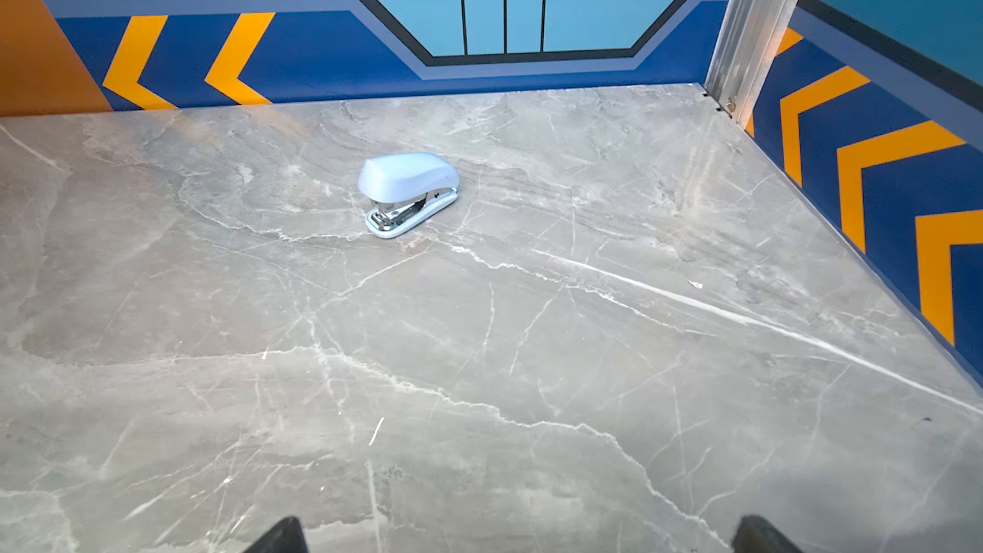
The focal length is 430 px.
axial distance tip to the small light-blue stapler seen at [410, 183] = 18.5 cm
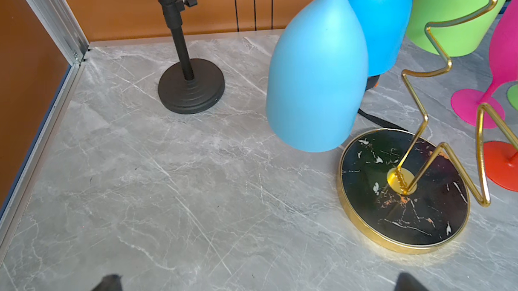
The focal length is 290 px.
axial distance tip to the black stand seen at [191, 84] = 38.3 cm
